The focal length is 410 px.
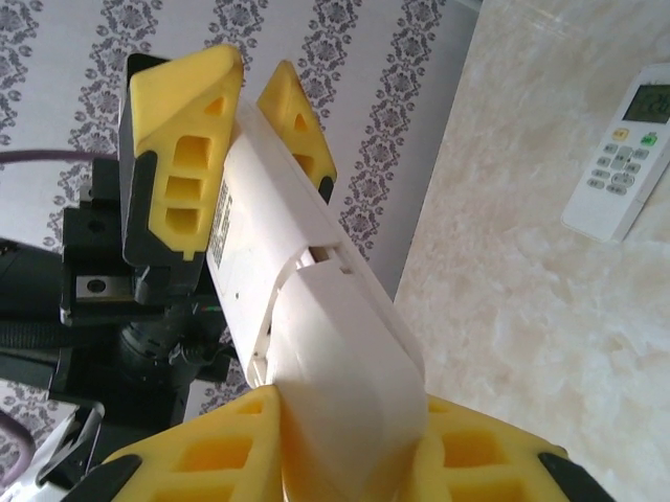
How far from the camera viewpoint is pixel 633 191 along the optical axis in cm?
29.0

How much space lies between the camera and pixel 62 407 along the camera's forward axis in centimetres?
60.1

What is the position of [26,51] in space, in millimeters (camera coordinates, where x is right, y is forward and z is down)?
(-404, 535, -267)

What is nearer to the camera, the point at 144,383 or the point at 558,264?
the point at 144,383

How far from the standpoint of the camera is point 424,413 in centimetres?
7.0

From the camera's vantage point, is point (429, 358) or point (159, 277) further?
point (429, 358)

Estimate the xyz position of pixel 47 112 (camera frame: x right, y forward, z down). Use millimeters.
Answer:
(-387, 548, -193)

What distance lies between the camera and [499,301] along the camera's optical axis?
41.5cm

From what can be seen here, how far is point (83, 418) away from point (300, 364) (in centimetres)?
23.2

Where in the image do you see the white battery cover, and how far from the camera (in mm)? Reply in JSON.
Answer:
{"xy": [345, 346], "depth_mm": 73}

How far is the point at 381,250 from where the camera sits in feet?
2.29

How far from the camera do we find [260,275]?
0.10 metres

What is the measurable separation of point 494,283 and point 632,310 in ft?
0.49

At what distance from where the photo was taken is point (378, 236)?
69.5cm

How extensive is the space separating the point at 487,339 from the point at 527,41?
1.164 feet

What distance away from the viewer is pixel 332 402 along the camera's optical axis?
0.07m

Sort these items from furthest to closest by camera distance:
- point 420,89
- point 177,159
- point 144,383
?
point 420,89 → point 144,383 → point 177,159

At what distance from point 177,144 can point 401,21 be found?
26.02 inches
